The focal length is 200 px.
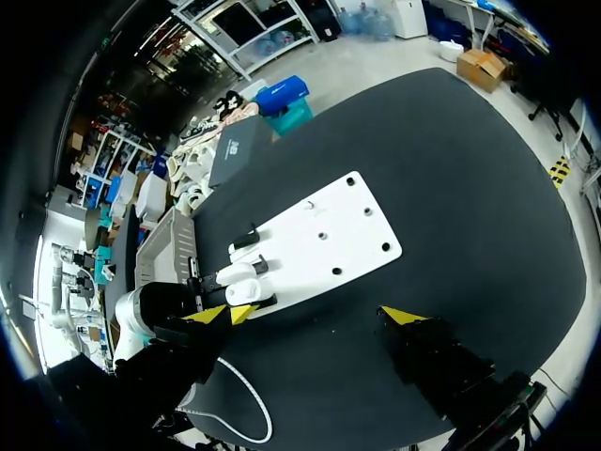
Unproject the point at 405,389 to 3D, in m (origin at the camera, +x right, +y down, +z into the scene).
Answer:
(0.154, 0.236, 0.206)

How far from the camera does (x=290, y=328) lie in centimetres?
31.2

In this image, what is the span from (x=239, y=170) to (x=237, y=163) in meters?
0.258

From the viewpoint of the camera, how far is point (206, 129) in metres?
0.934

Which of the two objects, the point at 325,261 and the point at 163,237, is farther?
the point at 163,237

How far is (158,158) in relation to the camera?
96.33 inches

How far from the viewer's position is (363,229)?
0.288 metres

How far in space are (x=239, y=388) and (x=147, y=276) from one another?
1.719 feet

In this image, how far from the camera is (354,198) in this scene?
305 millimetres

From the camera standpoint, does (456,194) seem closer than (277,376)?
Yes

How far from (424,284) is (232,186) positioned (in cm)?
45.5

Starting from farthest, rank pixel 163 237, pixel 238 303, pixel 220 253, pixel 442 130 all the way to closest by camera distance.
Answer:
pixel 163 237 → pixel 220 253 → pixel 442 130 → pixel 238 303

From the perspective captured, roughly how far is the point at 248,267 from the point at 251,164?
0.336 meters

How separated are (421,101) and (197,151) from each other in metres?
1.018

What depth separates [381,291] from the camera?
0.263 meters

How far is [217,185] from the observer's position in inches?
27.73

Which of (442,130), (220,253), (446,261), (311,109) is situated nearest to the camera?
(446,261)

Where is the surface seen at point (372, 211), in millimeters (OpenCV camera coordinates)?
(103, -37, 288)

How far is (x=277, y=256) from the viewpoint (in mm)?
343

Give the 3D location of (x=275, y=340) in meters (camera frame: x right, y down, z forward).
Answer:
(-0.052, 0.188, 0.318)

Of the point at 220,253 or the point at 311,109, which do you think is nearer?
the point at 220,253

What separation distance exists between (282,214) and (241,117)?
0.802 m

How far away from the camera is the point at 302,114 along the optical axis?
1047 mm
